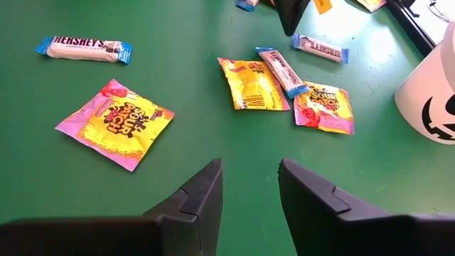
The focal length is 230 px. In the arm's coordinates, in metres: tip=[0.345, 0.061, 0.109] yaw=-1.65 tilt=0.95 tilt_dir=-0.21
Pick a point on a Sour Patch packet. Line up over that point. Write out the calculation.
Sour Patch packet: at (116, 122)
Going straight down, the gripper lands at: (219, 218)
Error right in the picture: about -0.105 m
Error up in the picture: about 0.082 m
Picture right, in the arm's axes = (cos(yaw), sin(yaw)) = (cos(-1.65), sin(-1.65)) = (-0.079, -0.997)
Picture up, in the arm's axes = (-sin(yaw), cos(yaw)) = (0.997, -0.079)
Move = error right * picture right + error up * picture up = -0.105 * (-0.079, -0.997) + 0.082 * (0.997, -0.079) = (0.090, 0.098) m
Target = tip + move = (0.345, 0.061) + (0.090, 0.098) = (0.435, 0.159) m
Length of the move = sqrt(0.090^2 + 0.098^2) = 0.133 m
Already lined up (within 0.02 m)? 0.133 >= 0.02, so no
